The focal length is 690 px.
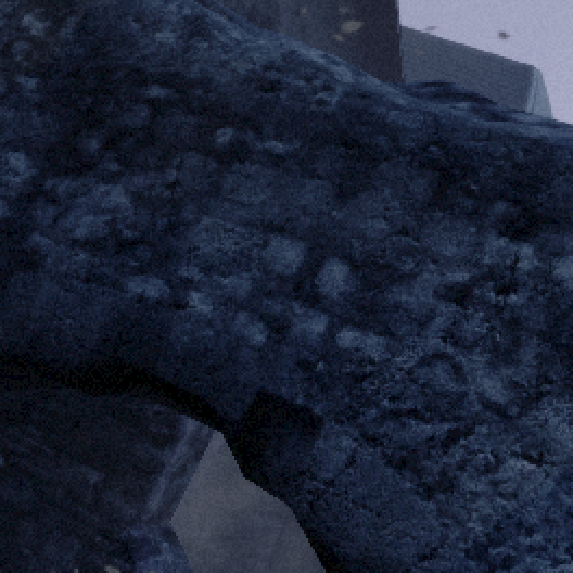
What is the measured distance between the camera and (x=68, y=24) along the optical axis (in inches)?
81.2

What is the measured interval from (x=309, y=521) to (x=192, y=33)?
1.32m

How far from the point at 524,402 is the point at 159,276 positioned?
35.3 inches

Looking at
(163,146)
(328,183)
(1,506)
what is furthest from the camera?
(1,506)

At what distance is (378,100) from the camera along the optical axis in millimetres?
1711

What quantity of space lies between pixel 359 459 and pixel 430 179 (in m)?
0.65

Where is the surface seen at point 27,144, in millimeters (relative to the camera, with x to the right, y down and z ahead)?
(-729, -395, 1979)

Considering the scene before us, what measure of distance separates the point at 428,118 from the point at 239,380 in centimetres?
76

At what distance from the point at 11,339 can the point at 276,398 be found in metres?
0.73

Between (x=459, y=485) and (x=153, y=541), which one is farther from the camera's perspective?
(x=153, y=541)

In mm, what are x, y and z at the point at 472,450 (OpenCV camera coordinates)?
(378, 336, 1395)

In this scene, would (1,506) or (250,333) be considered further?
(1,506)

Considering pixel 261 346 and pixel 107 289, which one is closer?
pixel 261 346

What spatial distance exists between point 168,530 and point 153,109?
8.00ft

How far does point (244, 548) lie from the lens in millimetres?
9459

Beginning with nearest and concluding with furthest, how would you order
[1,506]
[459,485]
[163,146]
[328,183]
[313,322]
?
[459,485] → [313,322] → [328,183] → [163,146] → [1,506]

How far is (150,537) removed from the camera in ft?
10.9

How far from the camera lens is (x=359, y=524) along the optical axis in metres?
1.40

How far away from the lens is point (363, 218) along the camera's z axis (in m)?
1.62

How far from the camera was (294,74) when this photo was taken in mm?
1791

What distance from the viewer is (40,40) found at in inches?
82.1

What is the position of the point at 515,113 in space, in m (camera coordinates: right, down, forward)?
(0.62, -0.46, 1.91)

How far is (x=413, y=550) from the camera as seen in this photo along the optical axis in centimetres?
136
